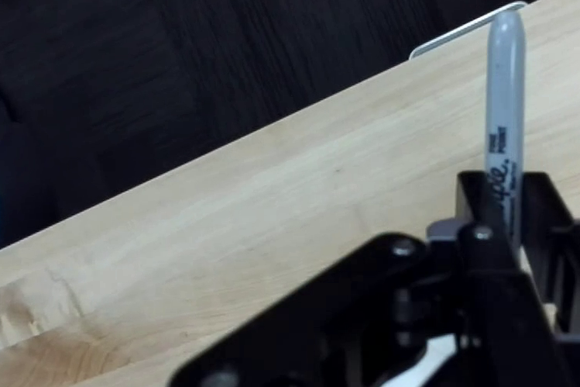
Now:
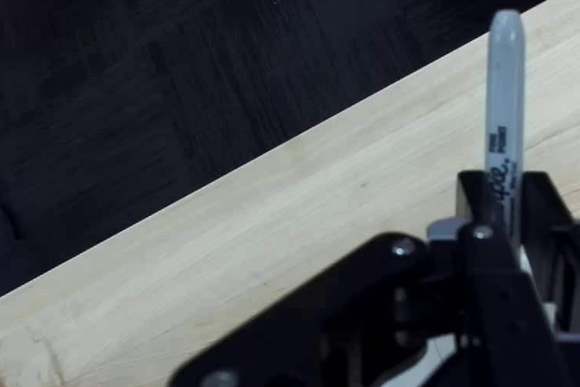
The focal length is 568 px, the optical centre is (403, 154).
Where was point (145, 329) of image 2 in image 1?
[149, 278]
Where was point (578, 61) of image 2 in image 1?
[535, 75]
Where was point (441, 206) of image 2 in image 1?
[408, 196]
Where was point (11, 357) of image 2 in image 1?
[34, 291]
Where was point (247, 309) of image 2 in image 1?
[236, 268]
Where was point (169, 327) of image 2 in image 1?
[169, 278]
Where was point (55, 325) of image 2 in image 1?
[70, 268]
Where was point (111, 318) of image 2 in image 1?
[118, 266]
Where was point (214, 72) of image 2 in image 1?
out of view
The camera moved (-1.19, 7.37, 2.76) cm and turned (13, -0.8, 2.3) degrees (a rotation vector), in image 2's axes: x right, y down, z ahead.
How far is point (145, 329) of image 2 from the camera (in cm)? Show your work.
Same point in image 1: (149, 278)
Lens distortion: small
Corrected for the turn = (149, 278) rotated by (-13, 0.8, -2.3) degrees = (146, 432)
Disparity in y = 432 − 329 = 103 px
Pixels from centre = 432 − 154 = 278 px
Depth = (focal length × move down − pixels from centre × move ahead) ÷ disparity = (568 × 7.37 − 278 × 2.76) ÷ 103 = (4186.16 − 767.28) ÷ 103 = 3418.88 ÷ 103 = 33.2 cm
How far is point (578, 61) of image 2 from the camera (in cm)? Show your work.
Same point in image 1: (535, 75)
Lens distortion: small
Corrected for the turn = (535, 75) rotated by (-13, 0.8, -2.3) degrees = (542, 199)
Disparity in y = 199 − 61 = 138 px
Pixels from centre = 199 − 154 = 45 px
Depth = (focal length × move down − pixels from centre × move ahead) ÷ disparity = (568 × 7.37 − 45 × 2.76) ÷ 138 = (4186.16 − 124.2) ÷ 138 = 4061.96 ÷ 138 = 29.4 cm
